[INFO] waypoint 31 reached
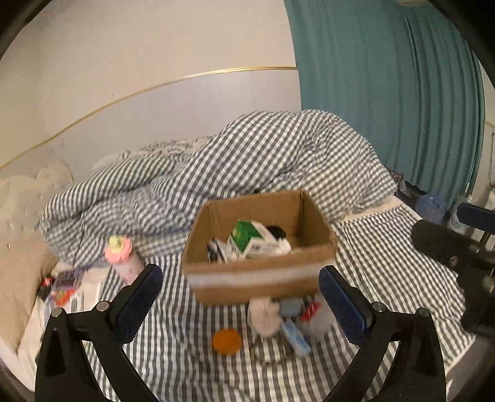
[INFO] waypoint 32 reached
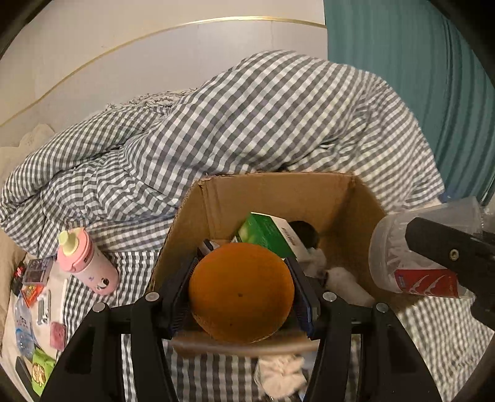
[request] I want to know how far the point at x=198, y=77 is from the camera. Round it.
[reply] Its depth is about 33 inches.
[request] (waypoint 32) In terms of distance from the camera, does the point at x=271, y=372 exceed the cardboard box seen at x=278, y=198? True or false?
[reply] False.
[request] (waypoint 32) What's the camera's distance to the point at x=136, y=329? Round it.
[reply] I'd estimate 2 inches.
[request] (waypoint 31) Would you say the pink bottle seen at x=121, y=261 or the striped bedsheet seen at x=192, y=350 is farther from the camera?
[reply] The pink bottle sits farther back.
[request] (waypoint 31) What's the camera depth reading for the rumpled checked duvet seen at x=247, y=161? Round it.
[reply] Close to 18 inches.
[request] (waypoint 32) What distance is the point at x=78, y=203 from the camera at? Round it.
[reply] 11 inches from the camera.
